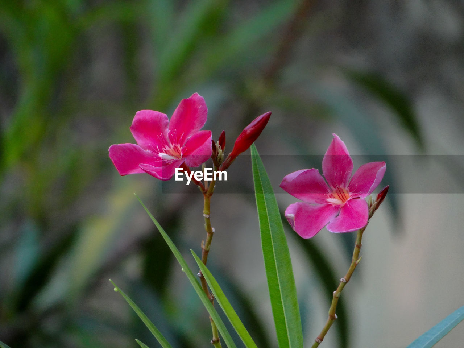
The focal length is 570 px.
Q1. How long would the red flower bud at pixel <246, 138> be if I held it up to a ruler (m)? A rough figure will do. Use a full sentence.
A1. The physical length of the red flower bud at pixel <246, 138> comes to roughly 0.03 metres.

Q2. Whats the length of the pink flower at pixel <333, 195>
[m] A rough figure will do. Use a full sentence.
A2. The overall length of the pink flower at pixel <333, 195> works out to 0.04 metres.

Q3. how far is it the pink flower at pixel <333, 195> to the red flower bud at pixel <246, 138>
[m] A rough figure will do. Use a full sentence.
A3. The Euclidean distance from the pink flower at pixel <333, 195> to the red flower bud at pixel <246, 138> measures 0.04 metres.

